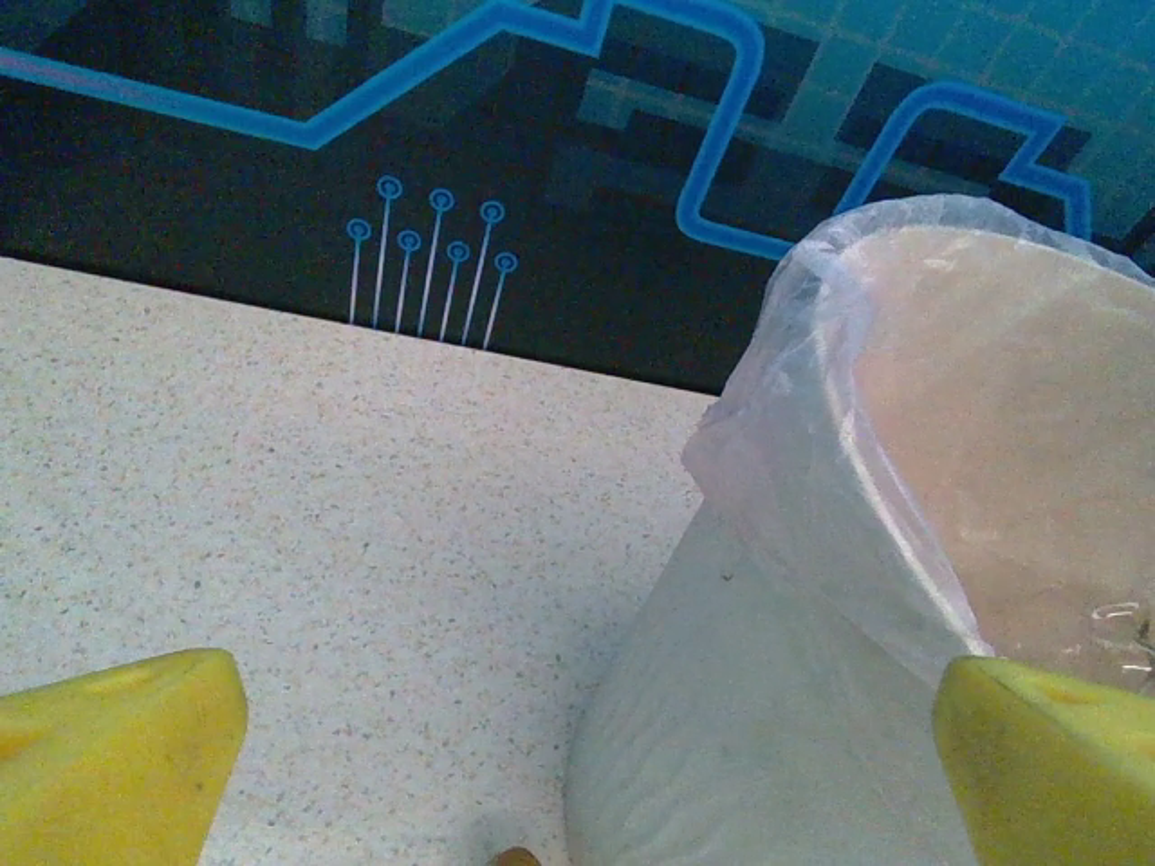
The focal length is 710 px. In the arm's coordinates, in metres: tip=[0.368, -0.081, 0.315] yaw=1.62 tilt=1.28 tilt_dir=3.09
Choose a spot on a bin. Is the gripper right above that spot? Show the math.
Bin: pixel (921, 460)
Going straight down, the gripper lands: below the picture
Gap right in the picture ≈ 0.206 m
Gap up in the picture ≈ 0.195 m
Picture right, in the arm's axes = (cos(yaw), sin(yaw)) = (cos(1.62), sin(1.62)) = (-0.049, 0.999)
Picture up, in the arm's axes = (-sin(yaw), cos(yaw)) = (-0.999, -0.049)
Move = gap right × picture right + gap up × picture up = 0.206 × (-0.049, 0.999) + 0.195 × (-0.999, -0.049) = (-0.205, 0.196) m
New position = tip + move = (0.368, -0.081) + (-0.205, 0.196) = (0.163, 0.115) m
Length of the move = √((-0.205)² + 0.196²) = 0.284 m
Lined up (within 0.02 m)? 0.284 ≥ 0.02, so no
